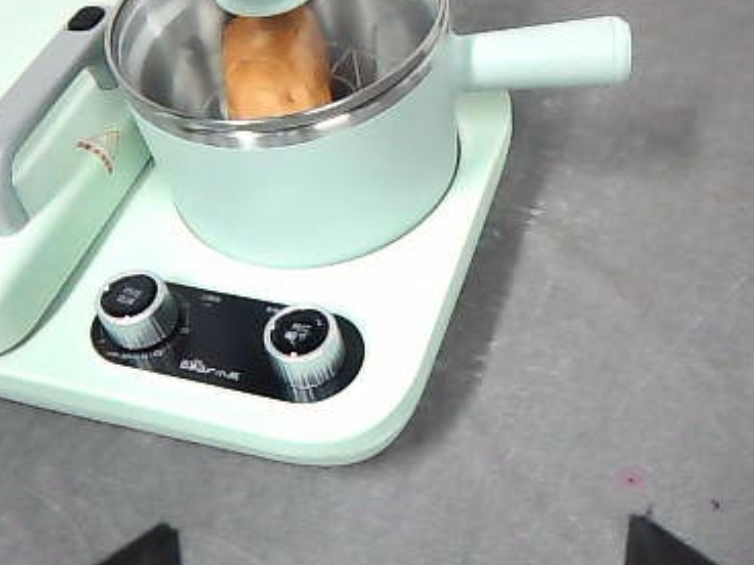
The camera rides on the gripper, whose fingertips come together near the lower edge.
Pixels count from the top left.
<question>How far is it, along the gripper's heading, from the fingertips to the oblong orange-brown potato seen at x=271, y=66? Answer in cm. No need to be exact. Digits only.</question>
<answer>32</answer>
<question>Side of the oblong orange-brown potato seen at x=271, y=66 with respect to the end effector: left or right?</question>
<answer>left</answer>
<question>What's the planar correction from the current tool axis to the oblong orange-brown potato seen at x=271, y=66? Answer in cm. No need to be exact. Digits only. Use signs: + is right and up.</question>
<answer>-6, 3</answer>
